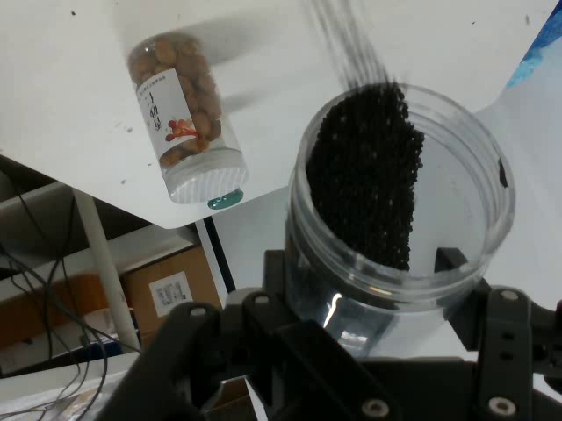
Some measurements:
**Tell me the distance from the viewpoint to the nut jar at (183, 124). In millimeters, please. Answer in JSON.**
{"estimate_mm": 395}

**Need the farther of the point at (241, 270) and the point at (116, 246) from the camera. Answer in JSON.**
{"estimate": "point at (116, 246)"}

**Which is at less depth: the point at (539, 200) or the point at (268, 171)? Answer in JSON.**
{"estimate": "point at (268, 171)"}

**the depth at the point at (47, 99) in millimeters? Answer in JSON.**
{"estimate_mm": 443}

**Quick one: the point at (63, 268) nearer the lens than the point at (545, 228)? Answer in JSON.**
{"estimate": false}

